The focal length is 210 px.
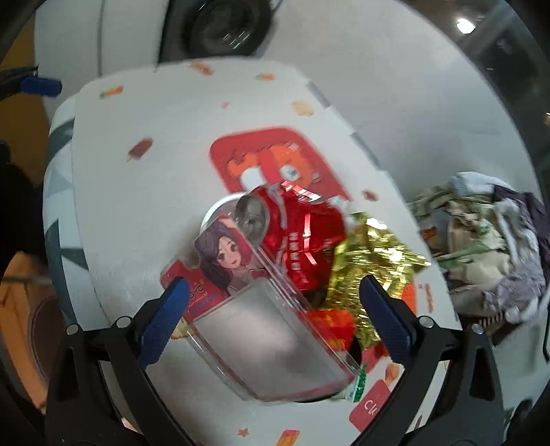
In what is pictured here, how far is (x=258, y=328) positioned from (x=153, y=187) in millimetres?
181

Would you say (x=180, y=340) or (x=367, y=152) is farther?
(x=367, y=152)

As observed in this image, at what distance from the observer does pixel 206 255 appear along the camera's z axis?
14.1 cm

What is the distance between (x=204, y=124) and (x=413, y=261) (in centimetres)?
31.4

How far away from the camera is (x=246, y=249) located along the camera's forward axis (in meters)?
0.128

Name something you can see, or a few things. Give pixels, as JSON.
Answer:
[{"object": "clear blister pack", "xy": [265, 329]}]

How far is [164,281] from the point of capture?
165 mm

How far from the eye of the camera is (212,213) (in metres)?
0.163

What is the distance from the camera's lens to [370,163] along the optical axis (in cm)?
41.0

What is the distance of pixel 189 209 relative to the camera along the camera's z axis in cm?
21.2

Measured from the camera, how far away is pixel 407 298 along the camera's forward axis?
0.231m

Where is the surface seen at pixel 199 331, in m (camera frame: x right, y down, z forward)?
(-0.065, 0.095, 0.155)

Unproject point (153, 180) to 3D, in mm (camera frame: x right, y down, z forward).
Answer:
(-136, -44, 208)

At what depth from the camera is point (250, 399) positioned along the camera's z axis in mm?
149

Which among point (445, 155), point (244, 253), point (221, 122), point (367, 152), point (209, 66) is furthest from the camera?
point (445, 155)

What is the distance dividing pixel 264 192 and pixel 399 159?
104.5cm

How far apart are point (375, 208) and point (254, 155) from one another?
0.745 ft

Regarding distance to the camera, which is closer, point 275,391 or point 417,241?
point 275,391
